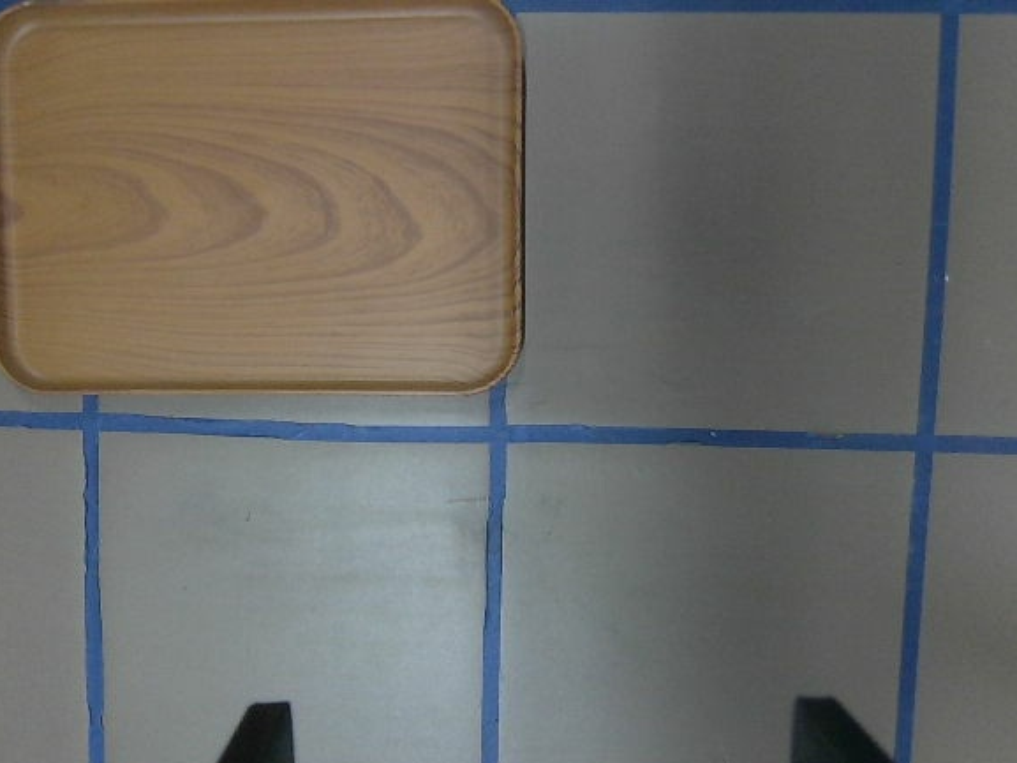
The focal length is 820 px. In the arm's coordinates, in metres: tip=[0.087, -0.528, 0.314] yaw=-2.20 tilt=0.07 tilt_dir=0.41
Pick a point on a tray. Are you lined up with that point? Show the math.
Tray: at (251, 194)
Spot straight below the gripper: (528, 486)
Offset right in the image ≈ -0.159 m
Offset up in the image ≈ 0.169 m
Image right, in the arm's axes = (cos(yaw), sin(yaw)) = (cos(-2.20), sin(-2.20)) = (-0.589, -0.808)
Image up, in the arm's axes = (-sin(yaw), cos(yaw)) = (0.808, -0.589)
Move = offset right * image right + offset up * image up = -0.159 * (-0.589, -0.808) + 0.169 * (0.808, -0.589) = (0.230, 0.029) m
Target = tip + move = (0.087, -0.528) + (0.230, 0.029) = (0.317, -0.499) m
Distance to move = sqrt(0.230^2 + 0.029^2) = 0.232 m
Lined up (within 0.02 m)? 0.232 >= 0.02, so no
